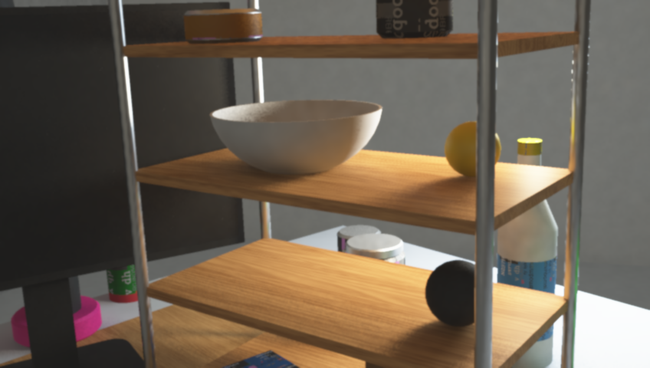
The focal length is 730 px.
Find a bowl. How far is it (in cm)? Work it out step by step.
Pixel: (297, 137)
Edge pixels: (219, 136), (370, 136)
Size in the image = 370 - 219 = 151 px
Physical size: about 16.2 cm
Depth = focal length * physical size / size in the image = 730 * 16.2 / 151 = 78.3 cm
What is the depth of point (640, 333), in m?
1.055
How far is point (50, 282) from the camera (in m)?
0.941
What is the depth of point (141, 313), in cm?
87.8
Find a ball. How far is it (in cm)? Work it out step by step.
Pixel: (452, 293)
Edge pixels: (449, 324), (450, 260)
Size in the image = sqrt((450 - 449)^2 + (324 - 260)^2) = 64 px
Physical size: about 6.2 cm
Depth = focal length * physical size / size in the image = 730 * 6.2 / 64 = 70.7 cm
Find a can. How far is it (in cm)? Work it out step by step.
Pixel: (223, 26)
Edge pixels: (185, 27), (261, 24)
Size in the image = sqrt((261 - 185)^2 + (27 - 24)^2) = 76 px
Physical size: about 8.2 cm
Depth = focal length * physical size / size in the image = 730 * 8.2 / 76 = 78.8 cm
